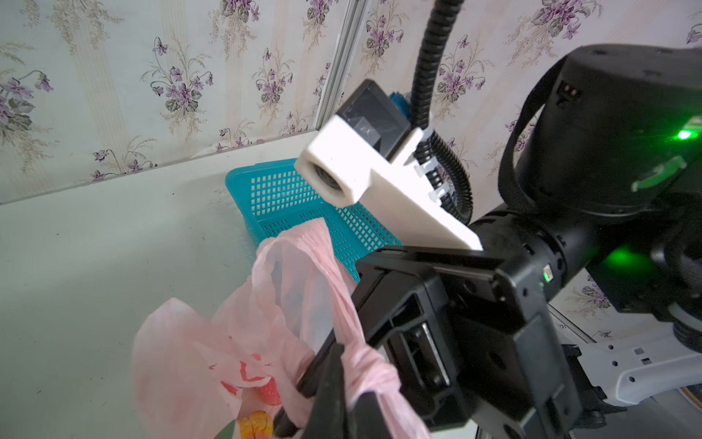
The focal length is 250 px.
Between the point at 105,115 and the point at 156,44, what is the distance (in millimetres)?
139

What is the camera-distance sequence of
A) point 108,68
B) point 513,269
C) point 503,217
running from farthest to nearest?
point 108,68
point 503,217
point 513,269

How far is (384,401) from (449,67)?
70.4 centimetres

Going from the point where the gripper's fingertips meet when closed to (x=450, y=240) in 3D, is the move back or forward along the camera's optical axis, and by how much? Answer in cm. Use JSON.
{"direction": "forward", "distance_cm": 1.8}

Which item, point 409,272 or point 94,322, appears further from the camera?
point 94,322

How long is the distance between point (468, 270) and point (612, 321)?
0.795 m

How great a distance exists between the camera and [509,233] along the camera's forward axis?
0.452ft

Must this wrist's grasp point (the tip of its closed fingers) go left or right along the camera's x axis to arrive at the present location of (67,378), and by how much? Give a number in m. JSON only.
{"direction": "left", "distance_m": 0.301}

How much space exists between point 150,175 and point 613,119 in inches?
24.12

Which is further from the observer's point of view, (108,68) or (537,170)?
(108,68)

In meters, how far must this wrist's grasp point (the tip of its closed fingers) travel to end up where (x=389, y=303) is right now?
0.026

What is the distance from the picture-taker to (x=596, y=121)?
0.341 ft

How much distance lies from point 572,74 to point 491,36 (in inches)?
22.68

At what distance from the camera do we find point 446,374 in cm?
10.4

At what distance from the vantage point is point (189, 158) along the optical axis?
0.568 m

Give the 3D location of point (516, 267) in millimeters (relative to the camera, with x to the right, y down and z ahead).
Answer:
(60, 17, 88)

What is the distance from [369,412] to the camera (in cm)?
6.3

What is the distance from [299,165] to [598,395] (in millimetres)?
472

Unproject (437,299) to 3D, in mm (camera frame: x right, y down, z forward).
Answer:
(38, 33, 105)

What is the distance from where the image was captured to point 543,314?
8.8cm

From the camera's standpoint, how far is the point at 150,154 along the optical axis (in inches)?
19.58

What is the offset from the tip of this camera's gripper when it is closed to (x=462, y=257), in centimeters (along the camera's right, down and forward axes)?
(5.0, -3.4, 1.2)

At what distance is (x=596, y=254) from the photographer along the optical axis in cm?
13.8

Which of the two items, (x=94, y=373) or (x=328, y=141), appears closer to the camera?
(x=328, y=141)

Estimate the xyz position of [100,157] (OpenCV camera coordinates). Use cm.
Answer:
(-43.6, -9.8, 43.5)

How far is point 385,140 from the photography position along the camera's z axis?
10.8 cm

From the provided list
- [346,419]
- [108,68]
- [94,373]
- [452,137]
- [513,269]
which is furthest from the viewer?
[452,137]
